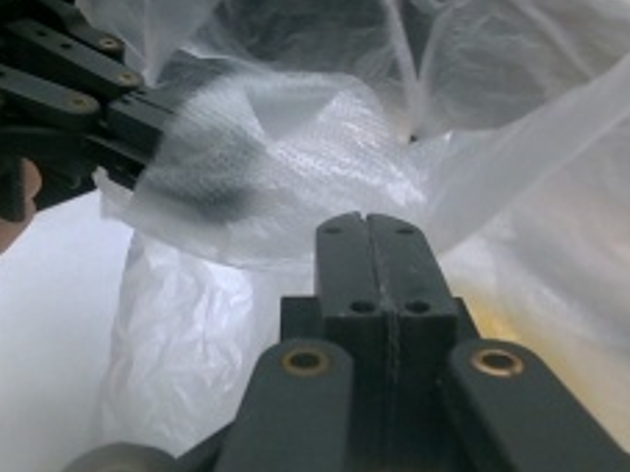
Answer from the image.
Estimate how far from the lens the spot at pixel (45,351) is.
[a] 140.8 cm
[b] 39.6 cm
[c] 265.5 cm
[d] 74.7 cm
b
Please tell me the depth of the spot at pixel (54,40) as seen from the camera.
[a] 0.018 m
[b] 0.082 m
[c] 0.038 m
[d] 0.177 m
d
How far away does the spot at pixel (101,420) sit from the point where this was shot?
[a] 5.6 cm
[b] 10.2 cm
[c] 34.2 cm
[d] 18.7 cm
c
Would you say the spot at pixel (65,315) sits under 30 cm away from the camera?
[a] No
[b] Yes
a
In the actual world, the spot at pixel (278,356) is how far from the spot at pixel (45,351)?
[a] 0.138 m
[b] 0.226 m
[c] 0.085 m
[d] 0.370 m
d
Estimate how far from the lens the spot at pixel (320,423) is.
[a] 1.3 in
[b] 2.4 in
b
